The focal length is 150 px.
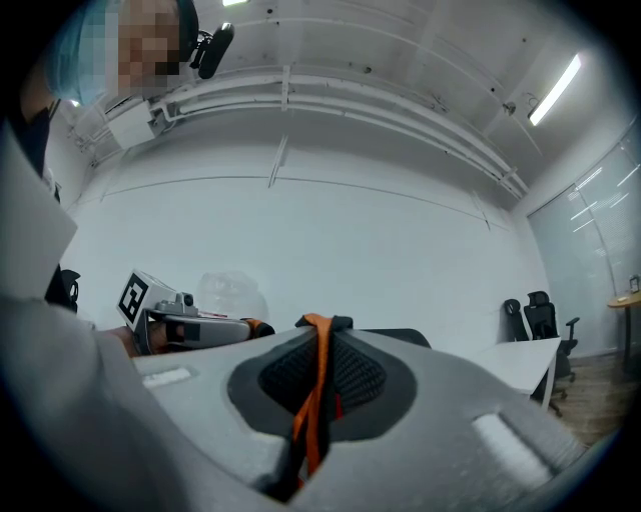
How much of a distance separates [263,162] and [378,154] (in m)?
1.179

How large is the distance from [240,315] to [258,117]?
6.589 ft

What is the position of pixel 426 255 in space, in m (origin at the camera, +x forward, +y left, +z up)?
(1.038, -0.799, -0.026)

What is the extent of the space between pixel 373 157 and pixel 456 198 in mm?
1129

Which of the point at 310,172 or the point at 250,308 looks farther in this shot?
the point at 310,172

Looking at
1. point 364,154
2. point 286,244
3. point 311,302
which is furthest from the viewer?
point 364,154

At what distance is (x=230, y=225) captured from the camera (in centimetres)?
90.4

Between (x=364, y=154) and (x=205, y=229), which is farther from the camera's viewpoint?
(x=364, y=154)

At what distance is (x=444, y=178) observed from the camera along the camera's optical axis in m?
1.533

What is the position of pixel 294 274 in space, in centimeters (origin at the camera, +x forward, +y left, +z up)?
(85.2, 15.7, -12.8)

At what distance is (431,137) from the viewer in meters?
1.141

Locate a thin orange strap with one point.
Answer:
(312, 400)

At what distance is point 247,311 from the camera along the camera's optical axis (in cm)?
60.4

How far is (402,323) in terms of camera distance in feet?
2.715

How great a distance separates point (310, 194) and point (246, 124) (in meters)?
1.289

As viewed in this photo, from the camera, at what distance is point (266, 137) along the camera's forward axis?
50.00 inches

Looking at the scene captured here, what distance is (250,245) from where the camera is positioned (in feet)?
2.874

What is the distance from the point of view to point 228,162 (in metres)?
1.095
